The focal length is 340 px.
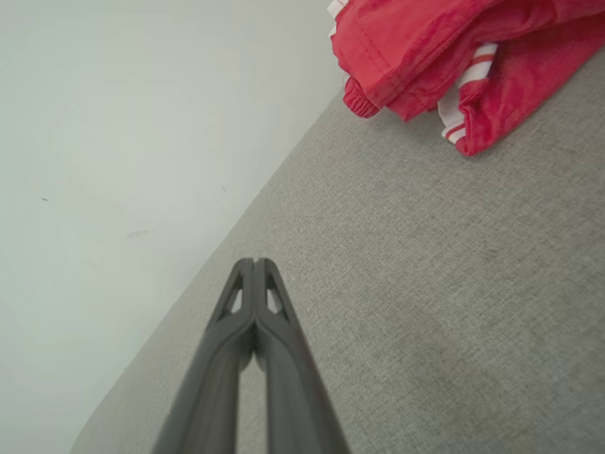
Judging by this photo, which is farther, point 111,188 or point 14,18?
point 111,188

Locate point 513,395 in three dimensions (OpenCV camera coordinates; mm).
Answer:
(76, 61, 127)

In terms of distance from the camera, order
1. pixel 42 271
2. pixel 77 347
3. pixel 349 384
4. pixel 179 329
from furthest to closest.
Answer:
pixel 77 347
pixel 42 271
pixel 179 329
pixel 349 384

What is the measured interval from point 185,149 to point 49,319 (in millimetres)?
479

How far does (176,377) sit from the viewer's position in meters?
0.311

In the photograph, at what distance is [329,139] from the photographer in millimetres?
336

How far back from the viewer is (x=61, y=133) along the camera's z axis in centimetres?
50.0

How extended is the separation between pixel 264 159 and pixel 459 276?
1.581 ft

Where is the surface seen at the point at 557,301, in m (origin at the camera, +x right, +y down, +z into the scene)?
(0.093, 0.028, 0.133)

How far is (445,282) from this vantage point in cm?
16.6

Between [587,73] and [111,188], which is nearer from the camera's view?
[587,73]

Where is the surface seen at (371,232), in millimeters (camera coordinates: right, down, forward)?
(41, 4, 217)

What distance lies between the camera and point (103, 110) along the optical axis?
503 mm

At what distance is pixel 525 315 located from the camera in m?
0.137

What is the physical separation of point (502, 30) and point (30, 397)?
107.0cm

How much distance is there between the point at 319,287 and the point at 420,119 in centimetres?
13.1

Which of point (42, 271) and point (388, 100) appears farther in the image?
point (42, 271)

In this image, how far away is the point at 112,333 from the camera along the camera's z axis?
0.688 meters

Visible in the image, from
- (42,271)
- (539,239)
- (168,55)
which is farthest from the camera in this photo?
(42,271)

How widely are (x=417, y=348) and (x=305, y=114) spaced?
1.615 ft

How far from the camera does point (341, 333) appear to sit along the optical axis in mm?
192

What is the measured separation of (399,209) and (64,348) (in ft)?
2.654

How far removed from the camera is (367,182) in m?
0.247
